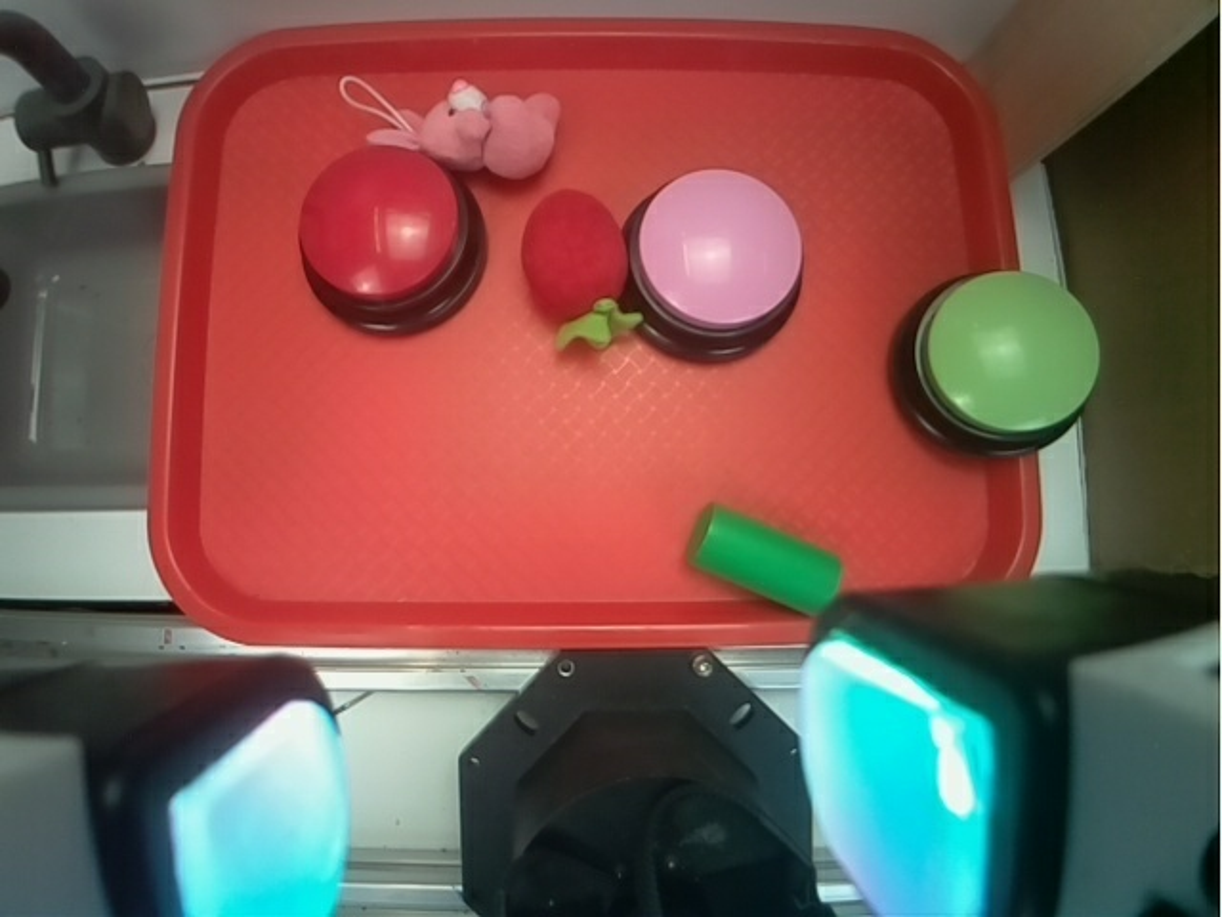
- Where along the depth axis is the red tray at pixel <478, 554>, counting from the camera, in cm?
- 29.6 cm from the camera.
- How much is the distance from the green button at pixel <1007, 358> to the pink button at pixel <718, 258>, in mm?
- It's about 131 mm.
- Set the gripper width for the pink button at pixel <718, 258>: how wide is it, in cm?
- My estimate is 7.5 cm.
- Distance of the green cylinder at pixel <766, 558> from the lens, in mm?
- The camera is 270 mm from the green cylinder at pixel <766, 558>.
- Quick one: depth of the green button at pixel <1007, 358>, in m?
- Roughly 0.260 m.
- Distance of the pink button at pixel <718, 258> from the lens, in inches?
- 10.8 in or so.
